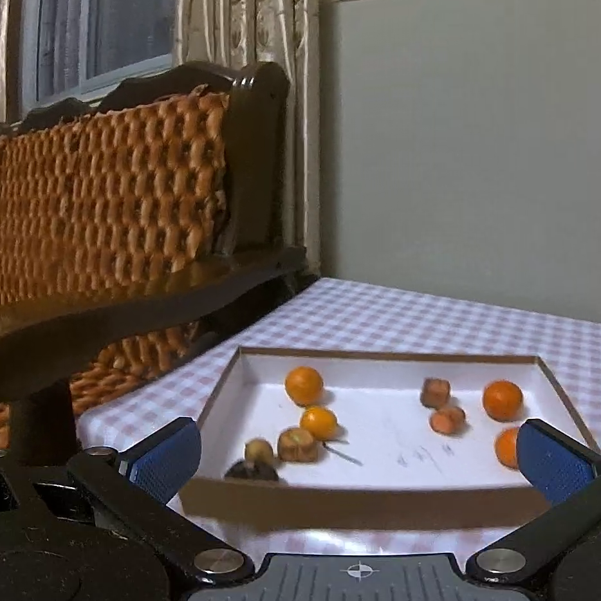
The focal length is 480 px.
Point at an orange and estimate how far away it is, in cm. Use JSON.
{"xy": [304, 385], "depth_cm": 46.8}
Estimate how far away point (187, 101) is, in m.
0.77
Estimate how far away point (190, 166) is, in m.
0.77
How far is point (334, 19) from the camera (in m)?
0.78
